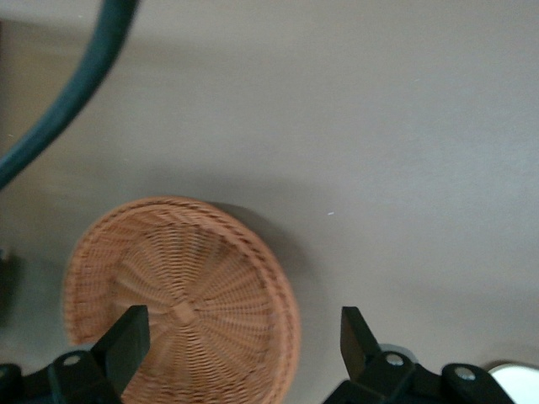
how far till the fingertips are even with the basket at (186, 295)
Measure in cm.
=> 22.6
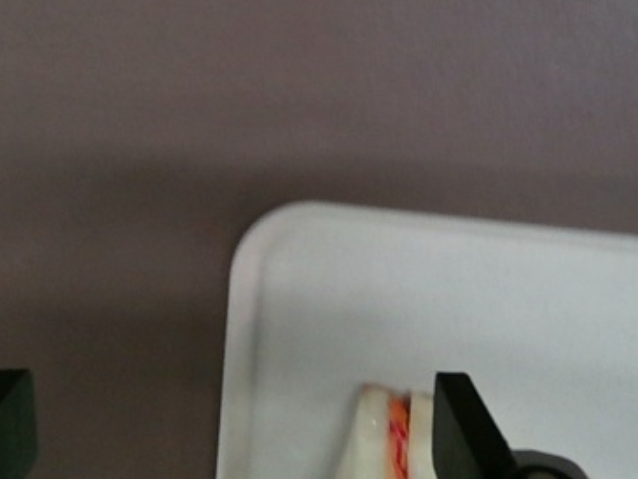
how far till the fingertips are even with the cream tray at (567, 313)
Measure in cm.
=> 9.8
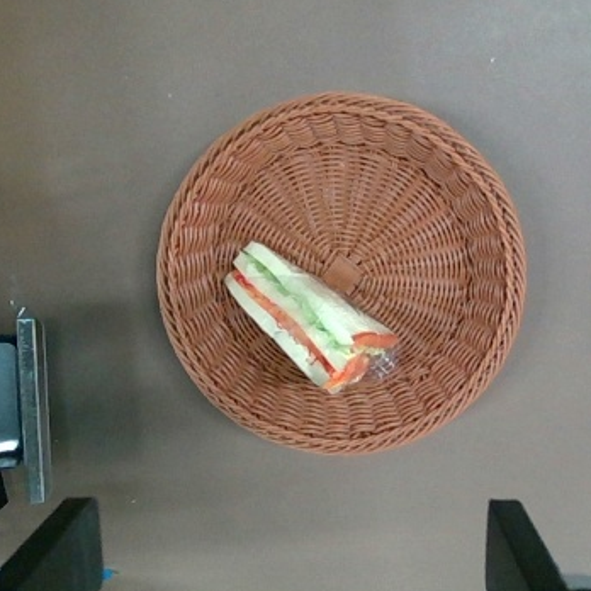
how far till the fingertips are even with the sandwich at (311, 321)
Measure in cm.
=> 32.2
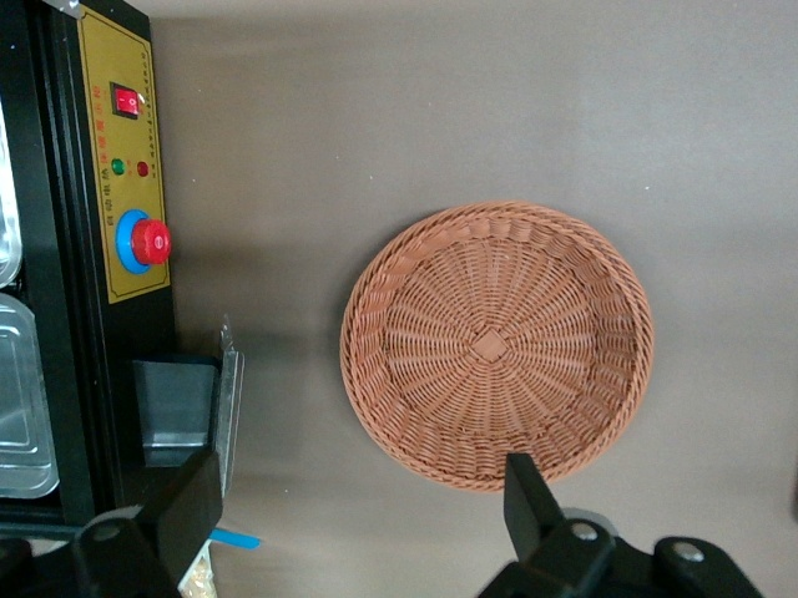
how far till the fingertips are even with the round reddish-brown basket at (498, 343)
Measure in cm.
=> 32.7
